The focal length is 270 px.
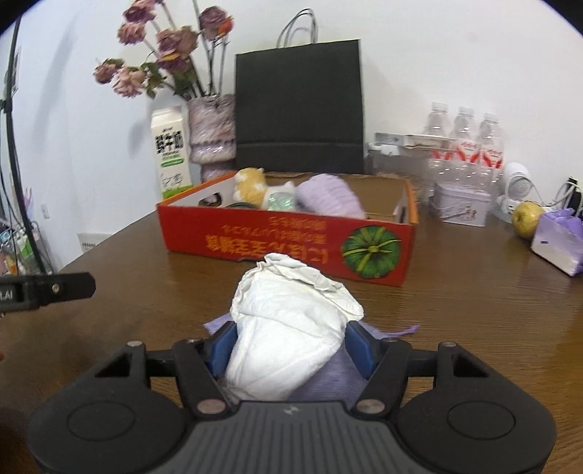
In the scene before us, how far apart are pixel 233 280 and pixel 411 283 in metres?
0.192

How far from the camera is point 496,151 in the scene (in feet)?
1.314

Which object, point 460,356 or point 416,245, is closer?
point 460,356

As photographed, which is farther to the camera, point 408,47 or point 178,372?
point 408,47

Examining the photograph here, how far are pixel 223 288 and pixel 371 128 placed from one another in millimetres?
458

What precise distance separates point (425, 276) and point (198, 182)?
20.32 inches

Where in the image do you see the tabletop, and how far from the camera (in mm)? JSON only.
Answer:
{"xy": [473, 310], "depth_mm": 221}

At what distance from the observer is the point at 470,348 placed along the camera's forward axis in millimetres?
180

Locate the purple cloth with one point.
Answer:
(328,383)

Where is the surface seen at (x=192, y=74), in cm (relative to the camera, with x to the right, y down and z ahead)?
(-19.8, -37.3, 41.4)

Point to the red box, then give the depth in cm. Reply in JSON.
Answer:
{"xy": [288, 241], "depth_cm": 28.2}

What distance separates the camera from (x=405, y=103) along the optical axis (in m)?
0.461

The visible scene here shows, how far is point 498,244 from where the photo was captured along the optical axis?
1.133ft

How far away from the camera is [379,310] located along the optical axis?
0.235m

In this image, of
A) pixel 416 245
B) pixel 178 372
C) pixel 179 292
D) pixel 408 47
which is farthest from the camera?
pixel 408 47

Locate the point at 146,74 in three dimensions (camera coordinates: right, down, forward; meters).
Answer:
(-0.303, -0.390, 0.396)

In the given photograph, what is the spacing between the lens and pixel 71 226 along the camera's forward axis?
967mm

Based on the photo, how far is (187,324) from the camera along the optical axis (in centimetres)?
22.8

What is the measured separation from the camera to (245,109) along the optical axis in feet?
1.507

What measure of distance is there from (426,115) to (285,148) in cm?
31.1
